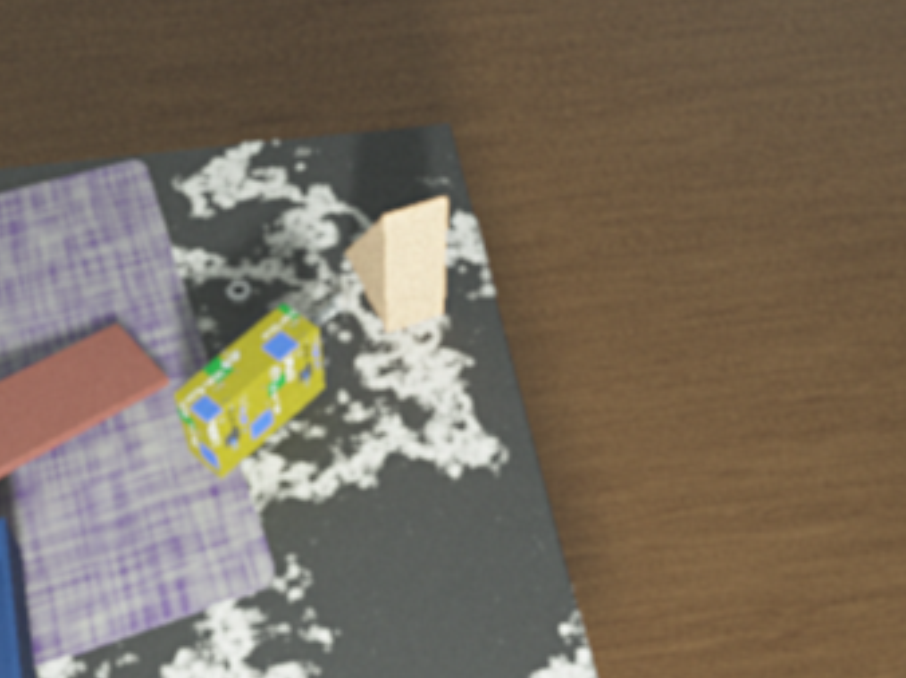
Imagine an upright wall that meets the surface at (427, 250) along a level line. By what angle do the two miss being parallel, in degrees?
0 deg
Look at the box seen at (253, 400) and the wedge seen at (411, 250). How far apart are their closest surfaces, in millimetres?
68 mm
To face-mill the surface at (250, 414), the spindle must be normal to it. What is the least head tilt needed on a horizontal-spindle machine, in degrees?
0 deg
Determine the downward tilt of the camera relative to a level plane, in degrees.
53 deg
